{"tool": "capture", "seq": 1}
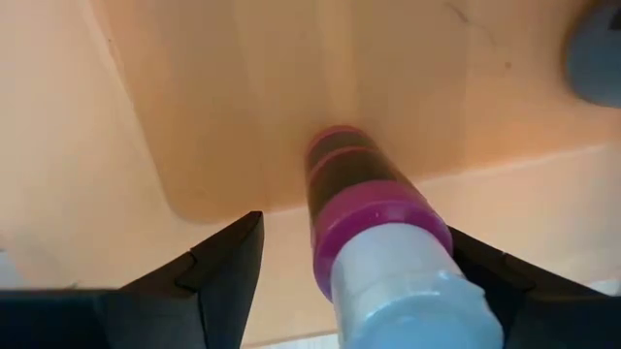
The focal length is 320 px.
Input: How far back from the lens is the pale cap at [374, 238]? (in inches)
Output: 2.7 inches
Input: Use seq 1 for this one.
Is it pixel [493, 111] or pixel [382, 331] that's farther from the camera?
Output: pixel [493, 111]
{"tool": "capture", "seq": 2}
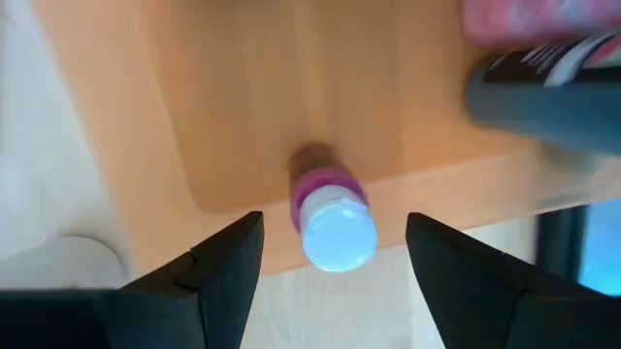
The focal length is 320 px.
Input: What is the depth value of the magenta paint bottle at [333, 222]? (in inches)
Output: 4.2 inches
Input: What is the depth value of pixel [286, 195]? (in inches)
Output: 8.3 inches
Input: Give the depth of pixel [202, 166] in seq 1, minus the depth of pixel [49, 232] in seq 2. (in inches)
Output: -2.4 inches
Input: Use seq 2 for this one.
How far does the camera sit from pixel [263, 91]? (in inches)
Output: 7.6 inches
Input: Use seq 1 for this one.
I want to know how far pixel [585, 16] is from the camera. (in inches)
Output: 4.9 inches
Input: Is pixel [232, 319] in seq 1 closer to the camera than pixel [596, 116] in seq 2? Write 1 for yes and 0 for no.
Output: 1
